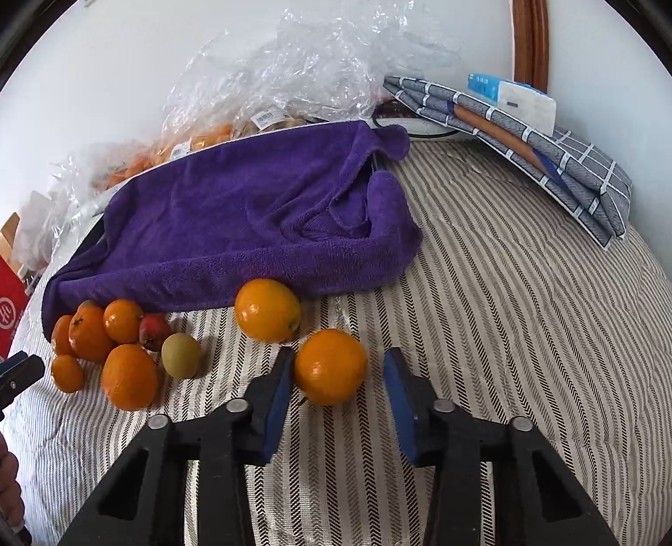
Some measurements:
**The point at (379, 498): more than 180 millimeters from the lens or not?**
no

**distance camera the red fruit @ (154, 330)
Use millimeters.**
134 millimeters.

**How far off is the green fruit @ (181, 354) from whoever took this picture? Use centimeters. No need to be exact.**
Roughly 12 centimeters from the viewpoint.

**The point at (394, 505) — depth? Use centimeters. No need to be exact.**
About 8 centimeters from the camera.

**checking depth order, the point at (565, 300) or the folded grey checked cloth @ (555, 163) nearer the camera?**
The point at (565, 300).

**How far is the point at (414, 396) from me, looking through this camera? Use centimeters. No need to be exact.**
Somewhere near 8 centimeters.

